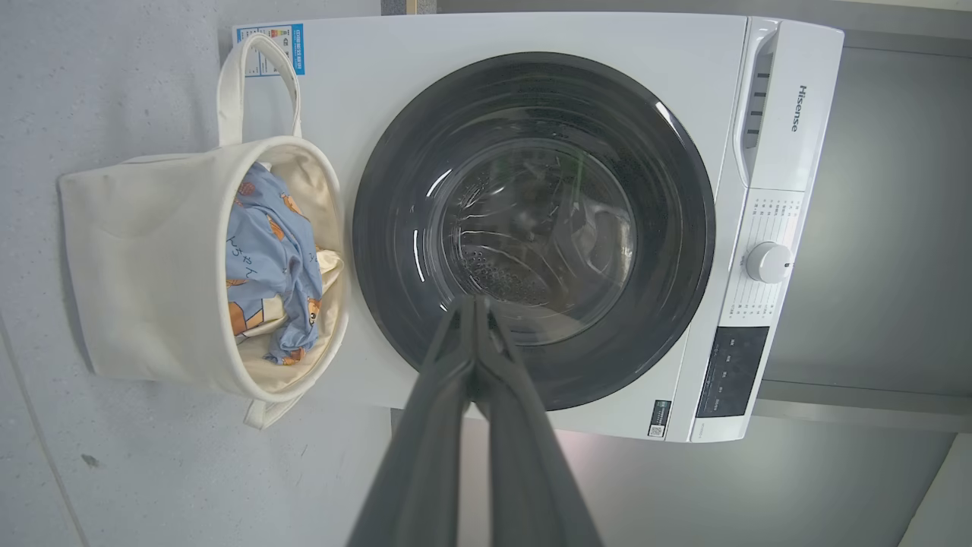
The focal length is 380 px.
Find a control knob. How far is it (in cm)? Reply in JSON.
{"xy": [768, 263], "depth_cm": 50.6}
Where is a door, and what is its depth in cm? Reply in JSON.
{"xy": [532, 227], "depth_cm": 56.4}
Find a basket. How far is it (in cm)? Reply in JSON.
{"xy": [143, 259], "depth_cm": 33.0}
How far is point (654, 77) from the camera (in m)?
0.461
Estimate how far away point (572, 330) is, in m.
0.557
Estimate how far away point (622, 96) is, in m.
0.451
